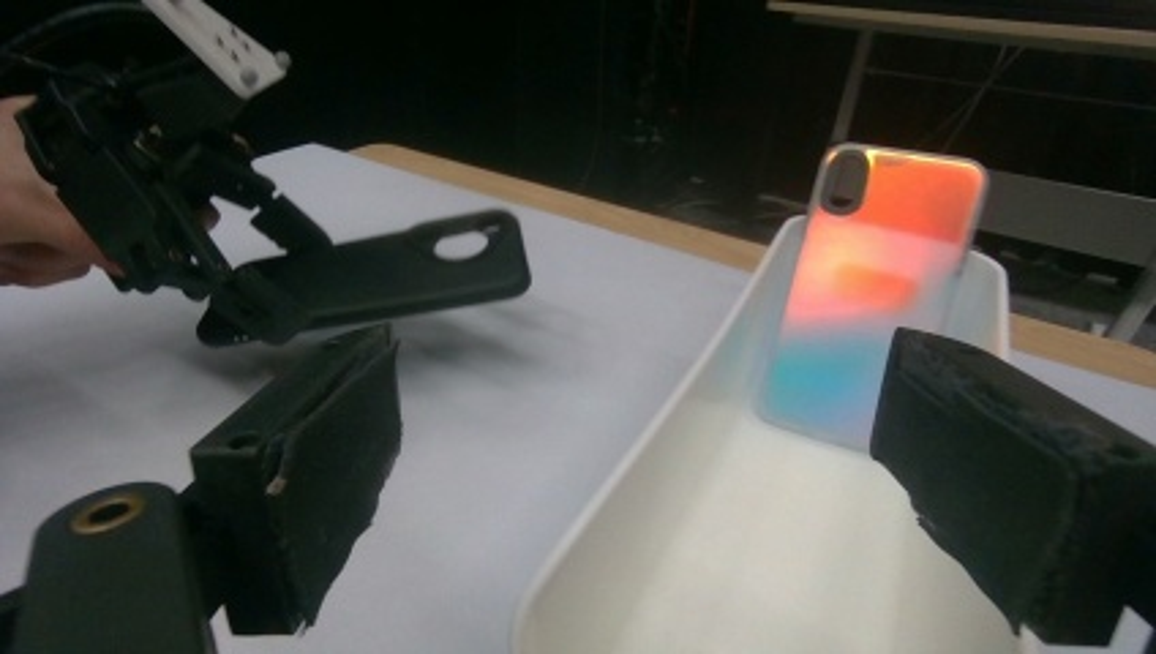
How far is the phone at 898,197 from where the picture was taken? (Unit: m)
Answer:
0.283 m from the camera.
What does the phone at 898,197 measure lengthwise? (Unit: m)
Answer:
Probably 0.144 m.
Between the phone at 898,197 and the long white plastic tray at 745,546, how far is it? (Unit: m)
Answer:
Looks like 0.179 m.
